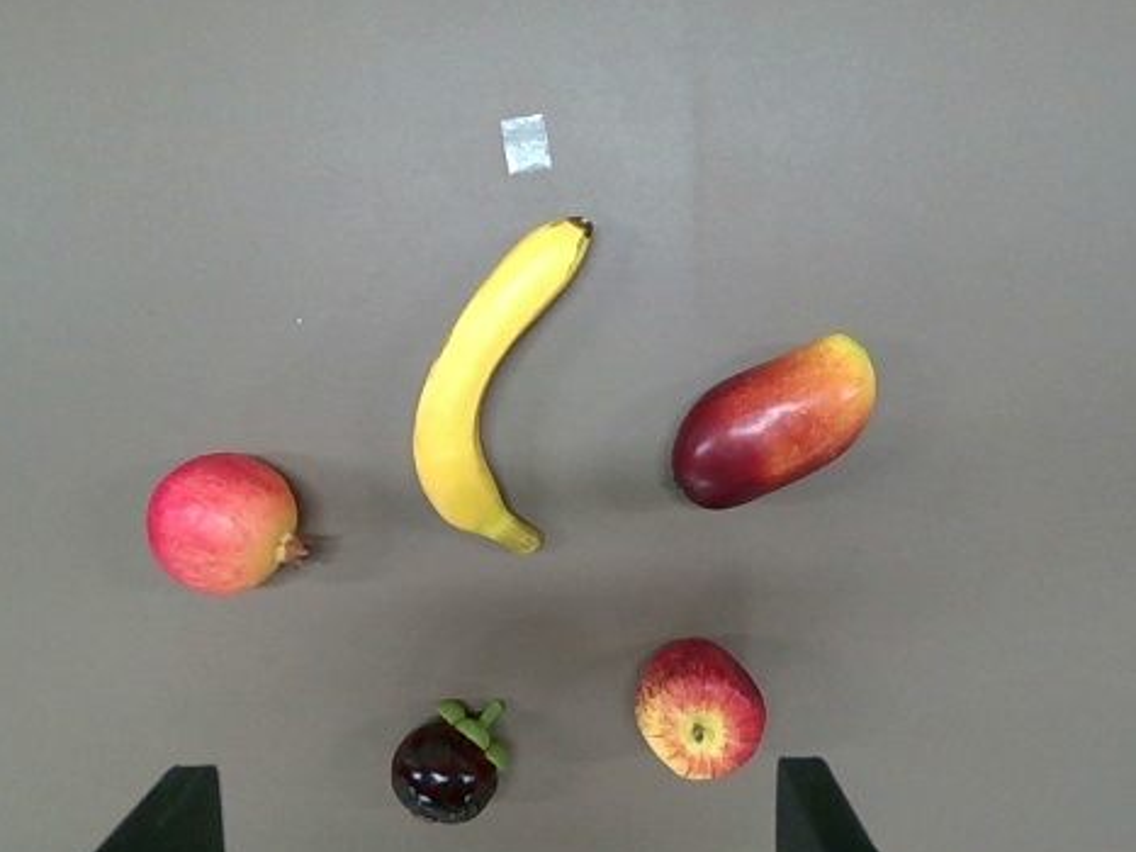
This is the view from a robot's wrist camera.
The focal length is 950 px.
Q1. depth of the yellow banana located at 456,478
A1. 20.6 inches

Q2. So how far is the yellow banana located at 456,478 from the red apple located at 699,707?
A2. 7.1 inches

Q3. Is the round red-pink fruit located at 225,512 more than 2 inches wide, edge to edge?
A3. yes

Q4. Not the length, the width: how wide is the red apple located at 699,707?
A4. 2.9 inches

